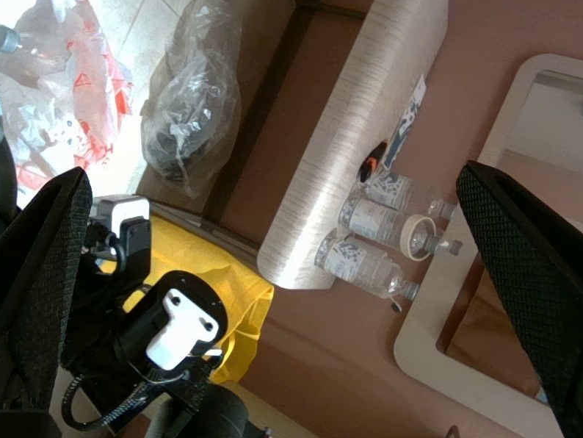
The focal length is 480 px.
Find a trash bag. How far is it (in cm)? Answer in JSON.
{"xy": [191, 119], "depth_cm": 85.3}
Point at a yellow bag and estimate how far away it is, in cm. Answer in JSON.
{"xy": [181, 251], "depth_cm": 86.8}
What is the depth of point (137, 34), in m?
0.815
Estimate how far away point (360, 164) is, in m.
0.870
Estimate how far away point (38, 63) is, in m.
0.605
